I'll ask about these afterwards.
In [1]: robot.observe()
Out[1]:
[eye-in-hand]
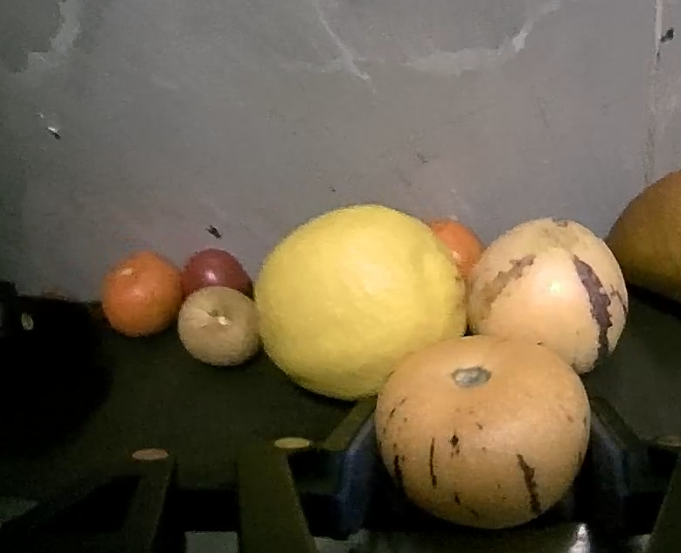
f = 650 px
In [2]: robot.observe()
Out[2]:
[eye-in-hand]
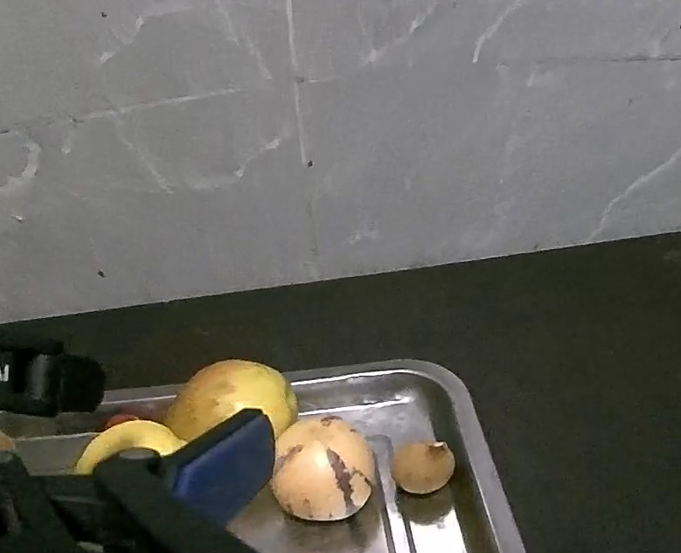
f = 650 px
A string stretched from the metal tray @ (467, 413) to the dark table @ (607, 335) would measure 0.114 m.
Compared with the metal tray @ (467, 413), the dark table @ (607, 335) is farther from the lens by 0.052 m.
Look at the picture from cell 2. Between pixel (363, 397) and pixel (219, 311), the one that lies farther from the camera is pixel (219, 311).
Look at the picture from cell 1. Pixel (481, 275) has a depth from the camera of 0.175 m.
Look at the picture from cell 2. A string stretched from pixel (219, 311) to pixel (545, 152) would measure 0.240 m.
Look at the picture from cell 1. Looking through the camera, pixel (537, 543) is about 0.121 m away.
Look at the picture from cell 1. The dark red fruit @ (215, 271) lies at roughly 0.227 m from the camera.
